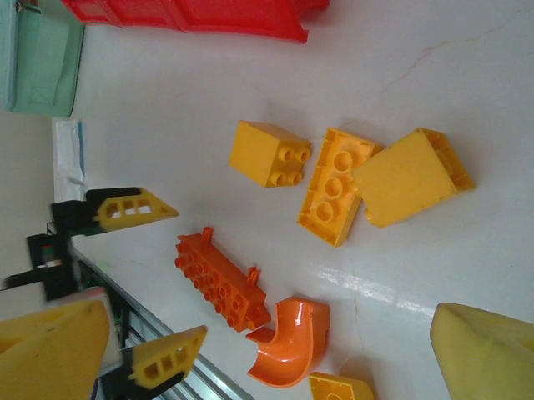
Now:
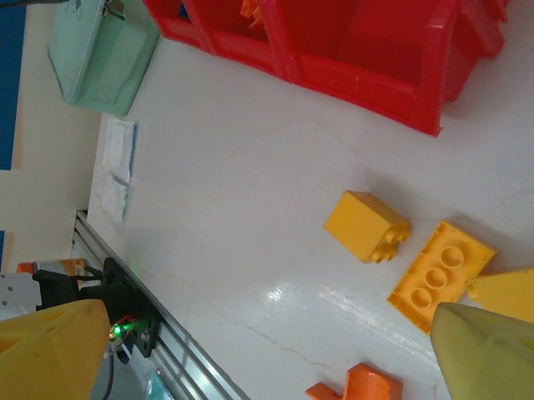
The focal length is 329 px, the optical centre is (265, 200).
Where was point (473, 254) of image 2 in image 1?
[359, 153]
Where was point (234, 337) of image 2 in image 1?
[187, 304]
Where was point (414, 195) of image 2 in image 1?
[308, 114]
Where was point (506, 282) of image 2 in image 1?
[374, 163]
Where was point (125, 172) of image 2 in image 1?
[78, 171]
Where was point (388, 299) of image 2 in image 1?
[298, 221]
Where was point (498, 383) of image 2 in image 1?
on the gripper
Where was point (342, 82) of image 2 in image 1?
[217, 13]
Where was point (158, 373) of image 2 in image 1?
hidden
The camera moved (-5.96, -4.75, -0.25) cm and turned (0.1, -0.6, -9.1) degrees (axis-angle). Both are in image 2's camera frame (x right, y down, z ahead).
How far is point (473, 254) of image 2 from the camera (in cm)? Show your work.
In image 1: (359, 153)
Lens distortion: small
Without the rotation = (359, 153) rotated by (-0.1, 0.6, 9.1) degrees = (369, 169)
Parallax in x = 369 - 473 = -104 px
Pixels from centre = 369 - 265 = 104 px
Depth = (focal length * move right - pixels from centre * move ahead) / parallax = (329 * (-5.96) - 104 * (-0.25)) / (-104) = (-1960.84 - (-26)) / (-104) = -1934.84 / (-104) = 18.6 cm
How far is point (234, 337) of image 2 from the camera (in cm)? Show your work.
In image 1: (187, 304)
Lens distortion: small
Without the rotation = (187, 304) rotated by (-0.1, 0.6, 9.1) degrees = (175, 291)
Parallax in x = 175 - 234 = -59 px
Pixels from centre = 175 - 265 = -90 px
Depth = (focal length * move right - pixels from centre * move ahead) / parallax = (329 * (-5.96) - (-90) * (-0.25)) / (-59) = (-1960.84 - 22.5) / (-59) = -1983.34 / (-59) = 33.6 cm
